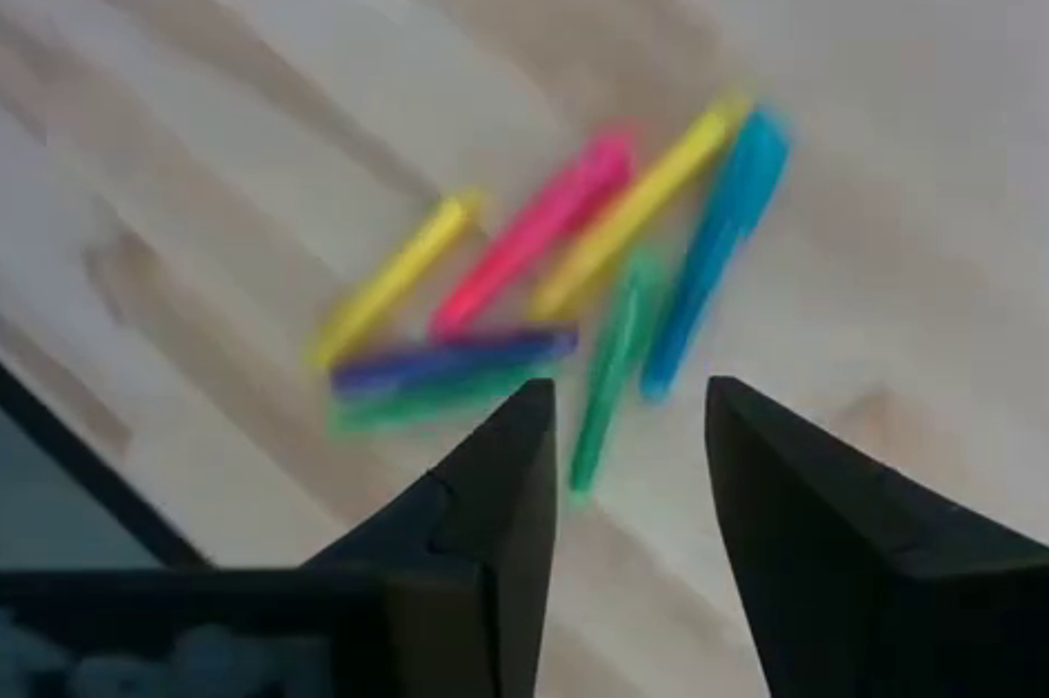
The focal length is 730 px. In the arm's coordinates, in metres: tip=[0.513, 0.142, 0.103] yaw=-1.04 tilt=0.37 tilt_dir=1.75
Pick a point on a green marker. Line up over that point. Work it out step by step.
Green marker: pixel (632, 316)
Where the gripper would land: (742, 278)
Gap right in the image ≈ -0.029 m
Gap up in the image ≈ -0.012 m
Image right, in the arm's axes = (cos(yaw), sin(yaw)) = (cos(-1.04), sin(-1.04)) = (0.506, -0.862)
Image up, in the arm's axes = (-sin(yaw), cos(yaw)) = (0.862, 0.506)
Move = gap right * image right + gap up * image up = -0.029 * (0.506, -0.862) + (-0.012) * (0.862, 0.506) = (-0.025, 0.019) m
Target = tip + move = (0.513, 0.142) + (-0.025, 0.019) = (0.488, 0.161) m
Distance to move = sqrt((-0.025)^2 + 0.019^2) = 0.031 m
Lined up to begin with (within 0.02 m)? 0.031 >= 0.02, so no
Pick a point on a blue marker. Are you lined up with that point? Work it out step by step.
Blue marker: pixel (750, 176)
Where the gripper would land: (742, 278)
Gap right in the image ≈ 0.002 m
Gap up in the image ≈ 0.029 m
Image right, in the arm's axes = (cos(yaw), sin(yaw)) = (cos(-1.04), sin(-1.04)) = (0.506, -0.862)
Image up, in the arm's axes = (-sin(yaw), cos(yaw)) = (0.862, 0.506)
Move = gap right * image right + gap up * image up = 0.002 * (0.506, -0.862) + 0.029 * (0.862, 0.506) = (0.026, 0.013) m
Target = tip + move = (0.513, 0.142) + (0.026, 0.013) = (0.539, 0.155) m
Distance to move = sqrt(0.026^2 + 0.013^2) = 0.029 m
Lined up (within 0.02 m)? 0.029 >= 0.02, so no
